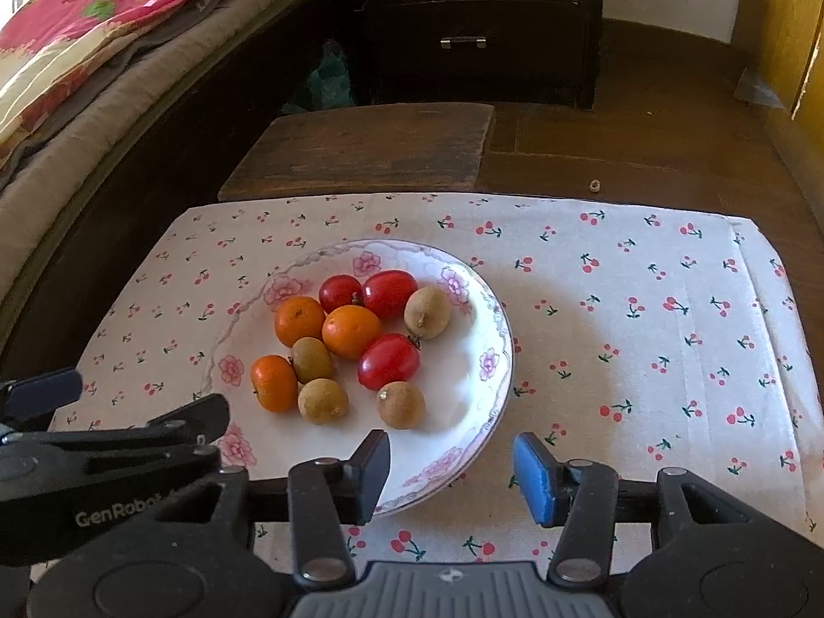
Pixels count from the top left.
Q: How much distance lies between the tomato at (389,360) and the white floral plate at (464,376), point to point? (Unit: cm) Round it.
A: Straight line: 4 cm.
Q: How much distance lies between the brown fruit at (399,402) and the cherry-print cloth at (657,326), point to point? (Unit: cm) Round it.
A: Straight line: 17 cm.
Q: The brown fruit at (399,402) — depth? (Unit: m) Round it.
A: Roughly 0.22 m from the viewpoint.
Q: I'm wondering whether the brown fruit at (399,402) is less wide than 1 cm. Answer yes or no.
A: no
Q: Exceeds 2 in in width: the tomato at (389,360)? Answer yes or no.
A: no
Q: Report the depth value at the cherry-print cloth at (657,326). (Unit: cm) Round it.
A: I'd estimate 26 cm.
